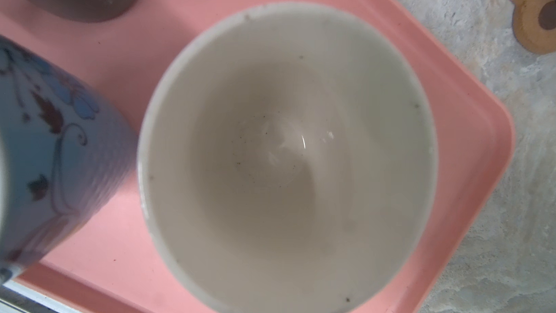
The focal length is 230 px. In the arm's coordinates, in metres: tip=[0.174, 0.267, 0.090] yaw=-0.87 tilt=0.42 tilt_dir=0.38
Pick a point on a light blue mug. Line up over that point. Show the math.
Light blue mug: pixel (50, 141)
Spot straight below the gripper: (269, 223)
Offset right in the picture ≈ -0.069 m
Offset up in the picture ≈ 0.057 m
Picture right, in the arm's axes = (cos(yaw), sin(yaw)) = (cos(-0.87), sin(-0.87)) = (0.645, -0.764)
Picture up, in the arm's axes = (-sin(yaw), cos(yaw)) = (0.764, 0.645)
Move = offset right * picture right + offset up * picture up = -0.069 * (0.645, -0.764) + 0.057 * (0.764, 0.645) = (-0.001, 0.089) m
Target = tip + move = (0.174, 0.267) + (-0.001, 0.089) = (0.173, 0.356) m
Distance to move = sqrt((-0.001)^2 + 0.089^2) = 0.089 m
Lined up before moving (within 0.02 m)? 0.089 >= 0.02, so no
